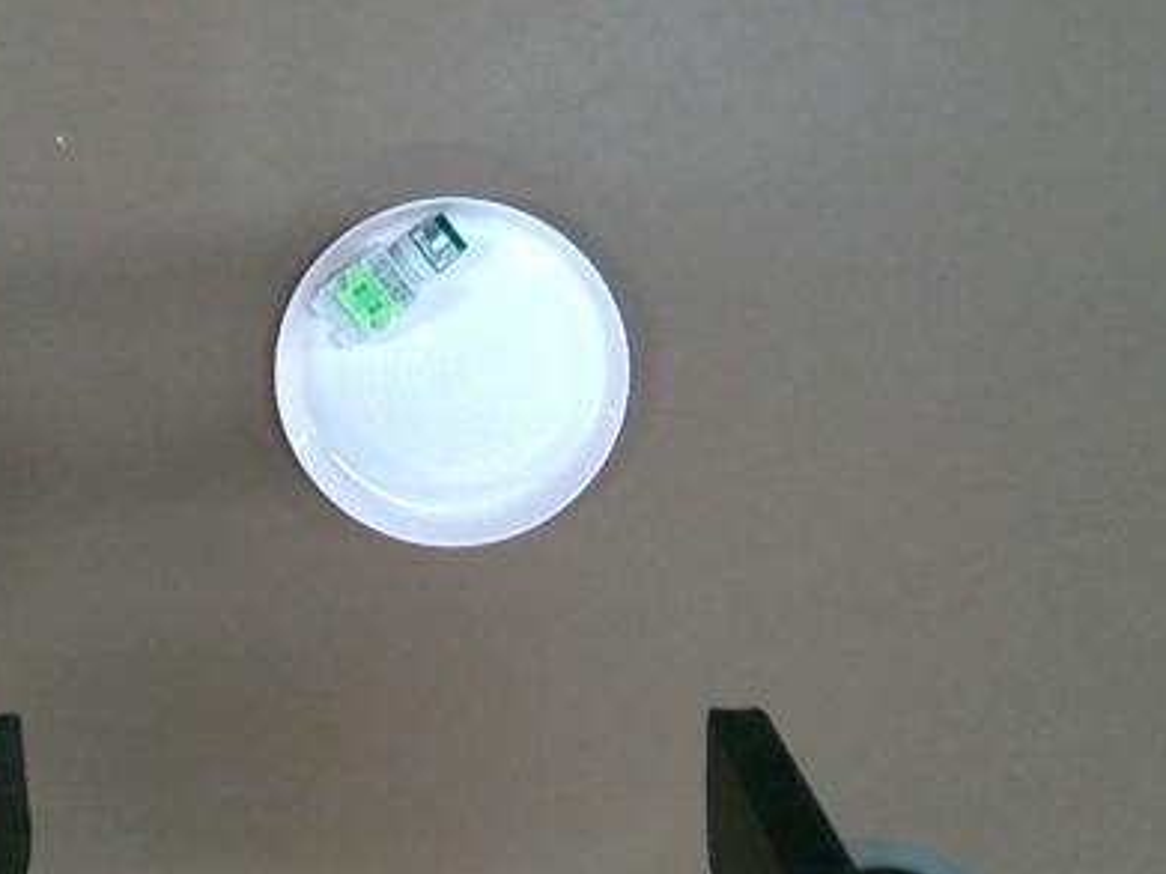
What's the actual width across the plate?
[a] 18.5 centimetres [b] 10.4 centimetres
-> [a]
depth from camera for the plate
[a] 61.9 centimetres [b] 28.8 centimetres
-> [a]
